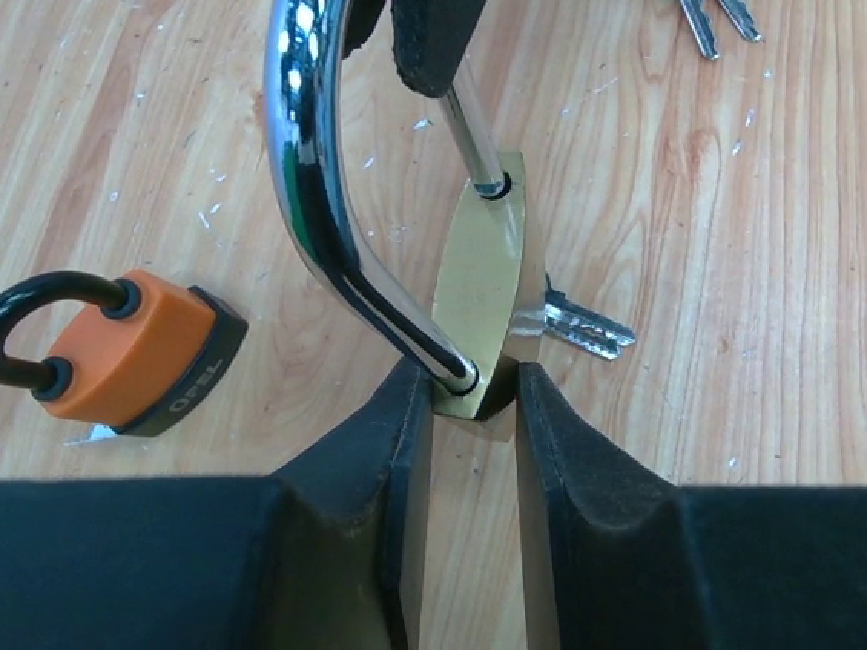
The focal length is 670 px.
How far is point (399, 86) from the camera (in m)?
0.22
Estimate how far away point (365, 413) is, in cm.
10.7
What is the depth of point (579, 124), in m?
0.21
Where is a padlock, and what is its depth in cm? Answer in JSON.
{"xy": [134, 365], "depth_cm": 17.1}
